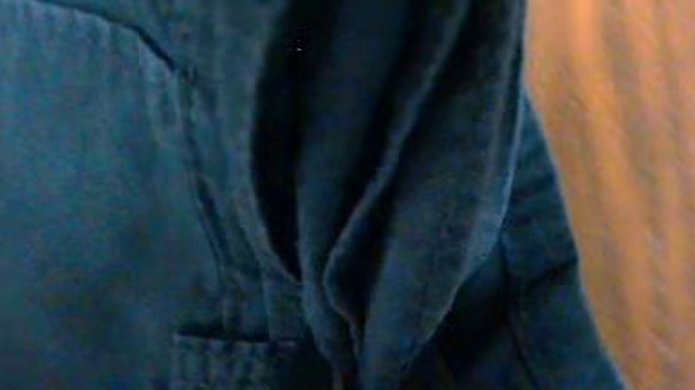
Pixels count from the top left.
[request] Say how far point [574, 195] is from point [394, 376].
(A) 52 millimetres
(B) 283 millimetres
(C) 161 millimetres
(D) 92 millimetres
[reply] A
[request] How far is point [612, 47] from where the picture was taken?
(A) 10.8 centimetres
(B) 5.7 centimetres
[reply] A
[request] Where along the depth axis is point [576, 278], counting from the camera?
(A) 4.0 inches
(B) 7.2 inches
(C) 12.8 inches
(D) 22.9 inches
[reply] A
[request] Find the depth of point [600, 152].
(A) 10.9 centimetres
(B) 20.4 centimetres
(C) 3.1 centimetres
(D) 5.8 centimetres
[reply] A
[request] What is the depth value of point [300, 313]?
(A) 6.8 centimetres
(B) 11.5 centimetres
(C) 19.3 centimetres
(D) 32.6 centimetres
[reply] B
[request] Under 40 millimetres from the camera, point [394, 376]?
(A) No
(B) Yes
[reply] A
